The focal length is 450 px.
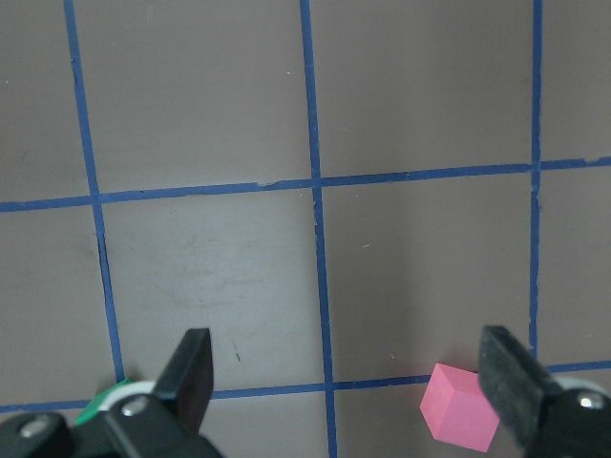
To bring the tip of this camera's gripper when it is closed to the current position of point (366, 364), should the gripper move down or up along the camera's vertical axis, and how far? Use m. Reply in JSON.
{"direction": "down", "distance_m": 0.119}

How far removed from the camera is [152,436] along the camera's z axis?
0.285ft

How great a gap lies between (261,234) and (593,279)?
0.377 meters

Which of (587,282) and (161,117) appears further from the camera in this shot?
(587,282)

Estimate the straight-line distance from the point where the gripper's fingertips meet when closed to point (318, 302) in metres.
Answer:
0.343

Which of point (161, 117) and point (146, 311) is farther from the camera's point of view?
point (146, 311)

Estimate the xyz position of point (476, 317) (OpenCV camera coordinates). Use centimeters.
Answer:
(18.5, 10.2, 50.6)

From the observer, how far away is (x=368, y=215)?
0.485 m

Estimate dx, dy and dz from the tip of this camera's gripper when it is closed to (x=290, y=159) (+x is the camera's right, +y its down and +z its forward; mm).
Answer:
(-36, -111, 315)

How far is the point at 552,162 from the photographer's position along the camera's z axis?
0.481 metres

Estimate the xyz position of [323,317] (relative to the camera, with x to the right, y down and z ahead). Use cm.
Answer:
(1.1, 10.1, 50.2)

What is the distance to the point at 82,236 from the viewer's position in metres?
0.480

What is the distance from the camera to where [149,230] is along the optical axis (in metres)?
0.482

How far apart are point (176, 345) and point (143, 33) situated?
1.095 ft

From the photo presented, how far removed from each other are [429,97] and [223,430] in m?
0.439

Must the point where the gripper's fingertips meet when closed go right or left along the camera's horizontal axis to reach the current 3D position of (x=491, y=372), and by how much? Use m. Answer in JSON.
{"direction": "right", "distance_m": 0.042}

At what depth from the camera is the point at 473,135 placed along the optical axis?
18.67 inches

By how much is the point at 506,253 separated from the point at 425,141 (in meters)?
0.155

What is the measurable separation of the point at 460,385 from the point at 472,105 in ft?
0.970

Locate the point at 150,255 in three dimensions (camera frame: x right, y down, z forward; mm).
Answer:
(-177, 30, 486)

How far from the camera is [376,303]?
50.1 cm

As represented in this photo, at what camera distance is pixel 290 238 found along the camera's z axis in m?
0.487

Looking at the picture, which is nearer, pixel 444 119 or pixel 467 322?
pixel 444 119

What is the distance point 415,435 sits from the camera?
20.71 inches

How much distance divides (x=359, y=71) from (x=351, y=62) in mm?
12
